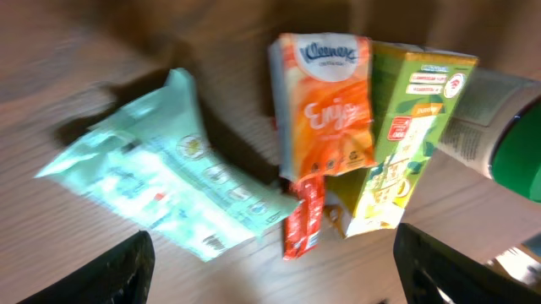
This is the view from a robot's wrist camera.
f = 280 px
(1) An arm moving in from the image's right side grabs the first object it reaches horizontally. Which is it, the pale green packet at <141, 165> or the green lid?
A. the green lid B. the pale green packet
Solution: A
(2) For the pale green packet at <141, 165> to come late in a sideways sweep across the picture, which side should the sweep start on, left or right?
A. right B. left
Solution: A
(3) Suppose a robot must pull the green lid, not push it, so it ends up further off-centre in the image. Which side of the green lid should the gripper hold, left or right?
A. left B. right
Solution: B
